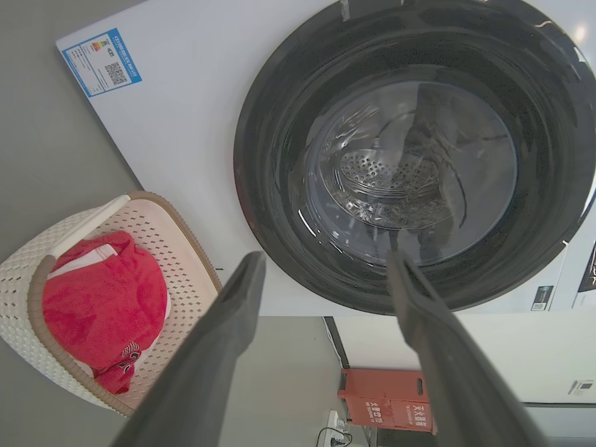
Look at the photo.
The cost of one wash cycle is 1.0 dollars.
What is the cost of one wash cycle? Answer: 1.0 dollars
Based on this photo, what's the distance between the point at x=292, y=428 and the point at x=471, y=111? Use m. Answer: roughly 1.155 m
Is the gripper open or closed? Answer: Open
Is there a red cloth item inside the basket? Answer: Yes, a red cloth item is in the basket.
What's the distance from my viewpoint to the basket located at x=5, y=298? Use m. Answer: roughly 0.320 m
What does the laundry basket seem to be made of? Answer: Plastic
